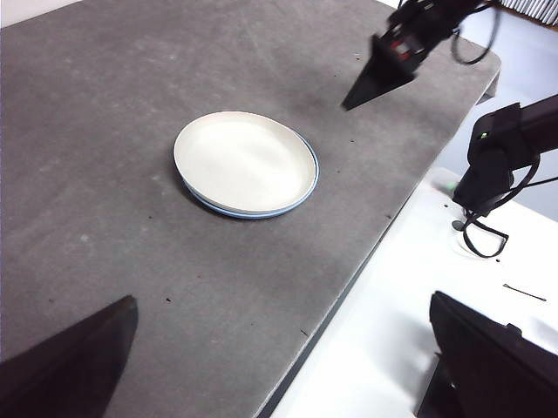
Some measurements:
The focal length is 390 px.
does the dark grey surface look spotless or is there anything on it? it's got small specks and bits of debris scattered over it.
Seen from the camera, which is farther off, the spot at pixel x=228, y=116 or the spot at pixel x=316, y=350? Seen from the camera, of the spot at pixel x=228, y=116 and the spot at pixel x=316, y=350 the further one is the spot at pixel x=228, y=116.
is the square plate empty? the plate is actually round, and yes, it's empty.
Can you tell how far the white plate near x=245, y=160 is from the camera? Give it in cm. From where the picture was taken, the white plate near x=245, y=160 is about 59.6 centimetres away.
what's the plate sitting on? a dark grey surface
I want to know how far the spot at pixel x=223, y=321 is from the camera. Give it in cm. Relative to the camera, the spot at pixel x=223, y=321 sits at a depth of 44.5 centimetres.
